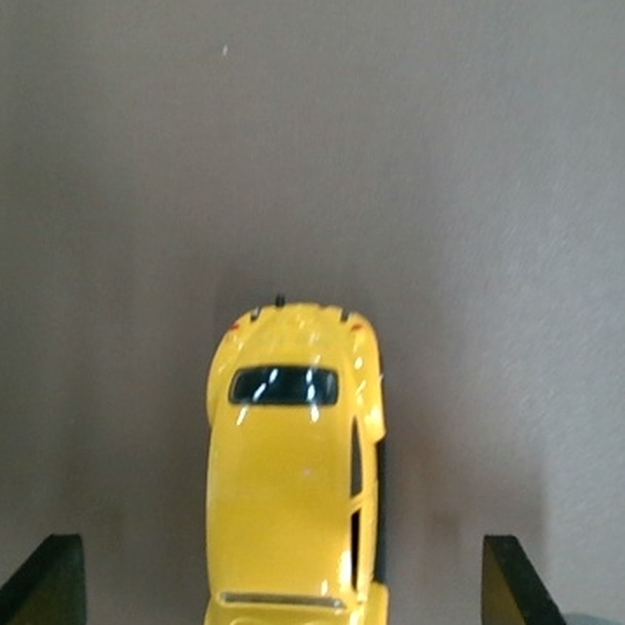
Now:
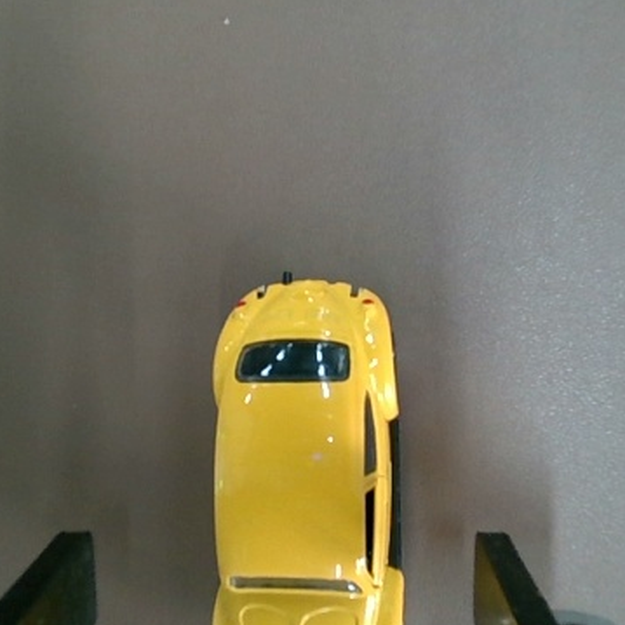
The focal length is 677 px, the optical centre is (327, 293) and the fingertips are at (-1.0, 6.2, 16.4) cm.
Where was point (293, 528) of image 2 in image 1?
[281, 546]
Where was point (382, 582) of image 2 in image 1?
[366, 597]
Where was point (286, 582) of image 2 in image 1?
[273, 598]
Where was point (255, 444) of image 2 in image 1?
[245, 465]
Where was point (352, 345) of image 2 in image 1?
[341, 370]
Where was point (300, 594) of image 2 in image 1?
[287, 609]
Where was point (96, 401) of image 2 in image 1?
[94, 412]
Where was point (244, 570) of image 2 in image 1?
[234, 586]
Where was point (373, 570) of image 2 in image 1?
[358, 586]
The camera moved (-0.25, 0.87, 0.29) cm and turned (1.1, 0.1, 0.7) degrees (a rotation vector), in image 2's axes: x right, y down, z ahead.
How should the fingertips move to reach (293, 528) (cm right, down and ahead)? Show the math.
In image 1: (281, 546)
Lens distortion: small
Without the rotation = (281, 546) rotated by (-1.1, -0.1, -0.7) degrees = (283, 562)
Disparity in y = 562 - 528 = 34 px
Pixels from centre = 562 - 293 = 269 px
Depth = (focal length * move down - pixels from centre * move ahead) / disparity = (677 * 0.87 - 269 * 0.29) / 34 = (588.99 - 78.01) / 34 = 510.98 / 34 = 15.0 cm
Right of the camera = (x - centre x) * depth / focal length = (293 - 327) * 15.0 / 677 = -0.8 cm
Down from the camera = (y - centre y) * depth / focal length = (528 - 293) * 15.0 / 677 = 5.2 cm
From the fingertips = (right, down, depth) - fingertips = (-0.8, 5.2, 15.0) - (-1.0, 6.2, 16.4) = (0.2, -1.0, -1.4) cm
Would the fingertips close on that exact spot? maybe
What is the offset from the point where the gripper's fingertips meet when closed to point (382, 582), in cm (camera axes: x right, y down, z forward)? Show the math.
In image 1: (366, 597)
Lens distortion: small
Without the rotation = (366, 597) rotated by (-1.1, -0.1, -0.7) degrees = (369, 612)
Disparity in y = 612 - 582 = 30 px
Pixels from centre = 612 - 293 = 319 px
Depth = (focal length * move down - pixels from centre * move ahead) / disparity = (677 * 0.87 - 319 * 0.29) / 30 = (588.99 - 92.51) / 30 = 496.48 / 30 = 16.5 cm
Right of the camera = (x - centre x) * depth / focal length = (382 - 327) * 16.5 / 677 = 1.3 cm
Down from the camera = (y - centre y) * depth / focal length = (582 - 293) * 16.5 / 677 = 7.0 cm
From the fingertips = (right, down, depth) - fingertips = (1.3, 7.0, 16.5) - (-1.0, 6.2, 16.4) = (2.3, 0.8, 0.1) cm
Would the fingertips close on that exact spot? maybe
